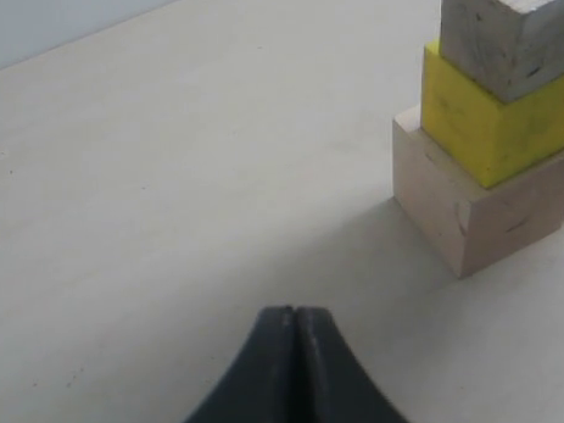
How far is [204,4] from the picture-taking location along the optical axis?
0.610m

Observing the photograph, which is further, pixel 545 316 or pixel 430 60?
pixel 545 316

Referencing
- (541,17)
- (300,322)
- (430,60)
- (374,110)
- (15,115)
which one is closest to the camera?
(300,322)

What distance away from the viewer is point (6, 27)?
56.9 centimetres

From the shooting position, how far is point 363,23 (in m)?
0.552

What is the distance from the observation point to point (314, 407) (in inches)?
3.24

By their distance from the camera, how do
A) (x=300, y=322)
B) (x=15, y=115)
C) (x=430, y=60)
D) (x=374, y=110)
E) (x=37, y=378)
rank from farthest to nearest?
1. (x=15, y=115)
2. (x=374, y=110)
3. (x=37, y=378)
4. (x=430, y=60)
5. (x=300, y=322)

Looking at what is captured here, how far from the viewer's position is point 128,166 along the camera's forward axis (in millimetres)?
485

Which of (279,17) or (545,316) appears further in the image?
(279,17)

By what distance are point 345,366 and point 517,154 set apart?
0.250 m

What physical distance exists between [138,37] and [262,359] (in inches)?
21.72

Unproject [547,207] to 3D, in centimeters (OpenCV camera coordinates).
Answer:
(16.1, -0.2, 36.2)

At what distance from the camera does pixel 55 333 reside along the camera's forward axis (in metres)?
0.401

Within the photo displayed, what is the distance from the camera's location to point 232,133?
49.0 cm

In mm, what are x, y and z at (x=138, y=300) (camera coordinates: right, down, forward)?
(-96, 59, 407)

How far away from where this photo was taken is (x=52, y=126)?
20.81 inches

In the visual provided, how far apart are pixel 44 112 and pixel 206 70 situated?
0.149 meters

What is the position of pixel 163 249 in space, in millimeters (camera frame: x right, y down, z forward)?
(-84, 27, 430)

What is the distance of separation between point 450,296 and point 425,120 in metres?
0.112

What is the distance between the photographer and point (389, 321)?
37.0cm

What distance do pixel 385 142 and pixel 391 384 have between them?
0.627ft

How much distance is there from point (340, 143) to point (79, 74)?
0.268m

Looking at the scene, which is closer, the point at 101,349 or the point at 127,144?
the point at 101,349
